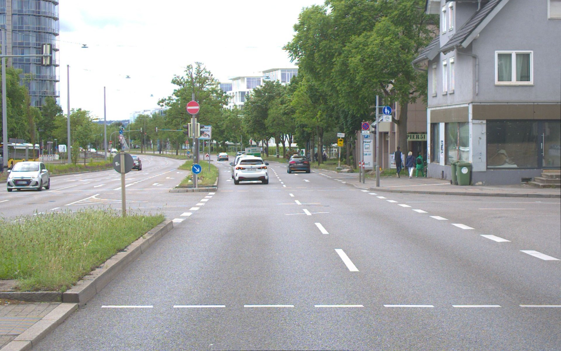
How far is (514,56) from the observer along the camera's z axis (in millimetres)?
43867

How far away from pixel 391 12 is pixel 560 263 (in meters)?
47.1

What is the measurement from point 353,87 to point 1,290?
51108mm

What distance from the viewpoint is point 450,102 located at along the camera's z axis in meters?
50.8

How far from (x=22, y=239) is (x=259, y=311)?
479 centimetres

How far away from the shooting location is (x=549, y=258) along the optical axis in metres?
15.2

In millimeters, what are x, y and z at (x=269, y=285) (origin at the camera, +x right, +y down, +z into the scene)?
(-105, 1315, 11651)

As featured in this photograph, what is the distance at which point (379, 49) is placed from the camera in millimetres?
57853

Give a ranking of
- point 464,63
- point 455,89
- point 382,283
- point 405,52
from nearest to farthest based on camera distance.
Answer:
point 382,283 < point 464,63 < point 455,89 < point 405,52

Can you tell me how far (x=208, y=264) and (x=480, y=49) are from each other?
105 feet

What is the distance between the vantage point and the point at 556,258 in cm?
1524

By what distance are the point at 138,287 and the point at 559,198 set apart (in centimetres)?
2733

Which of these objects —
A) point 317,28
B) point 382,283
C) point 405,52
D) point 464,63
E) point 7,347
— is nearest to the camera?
point 7,347

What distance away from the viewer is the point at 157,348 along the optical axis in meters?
7.98

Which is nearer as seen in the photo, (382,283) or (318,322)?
(318,322)

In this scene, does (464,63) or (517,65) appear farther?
(464,63)

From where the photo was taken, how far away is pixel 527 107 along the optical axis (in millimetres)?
43556

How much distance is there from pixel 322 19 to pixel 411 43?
224 inches

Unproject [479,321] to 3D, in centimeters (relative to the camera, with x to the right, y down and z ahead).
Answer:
(188, 139, 936)

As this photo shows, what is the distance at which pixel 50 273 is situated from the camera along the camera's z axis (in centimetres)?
1044

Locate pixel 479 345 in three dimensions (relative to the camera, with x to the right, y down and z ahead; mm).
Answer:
(1643, 1407, 8177)

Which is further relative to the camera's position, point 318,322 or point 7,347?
point 318,322

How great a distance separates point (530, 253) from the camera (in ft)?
52.2
